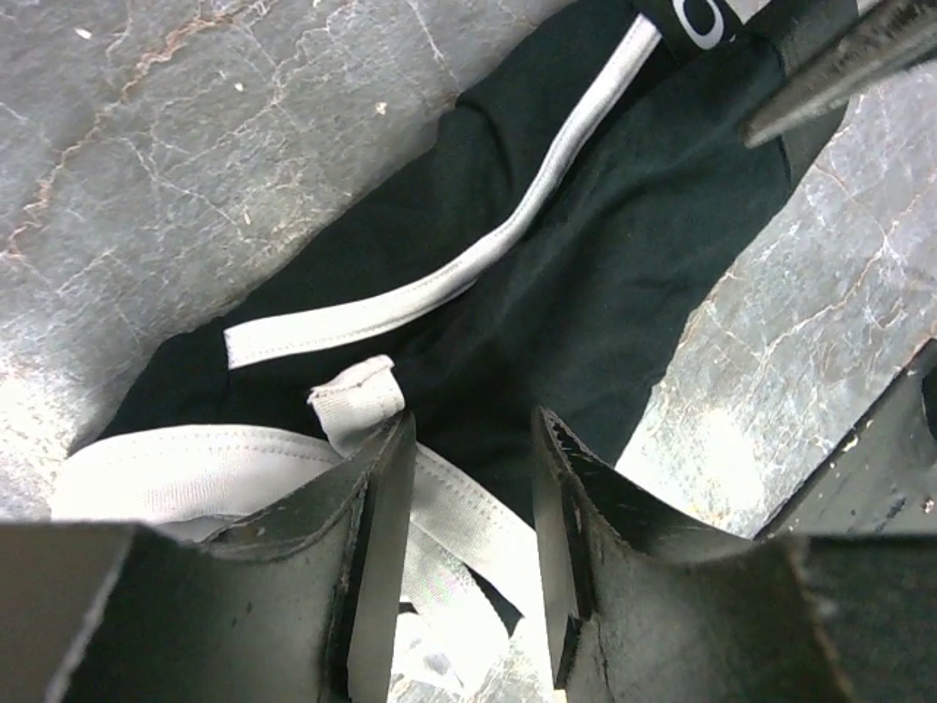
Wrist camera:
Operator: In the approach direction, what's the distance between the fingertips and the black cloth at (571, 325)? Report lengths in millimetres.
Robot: 26 millimetres
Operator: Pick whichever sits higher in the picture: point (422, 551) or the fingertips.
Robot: the fingertips
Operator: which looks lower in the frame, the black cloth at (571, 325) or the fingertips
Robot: the fingertips
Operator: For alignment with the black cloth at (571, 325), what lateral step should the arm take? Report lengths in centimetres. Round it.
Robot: right: 3 centimetres
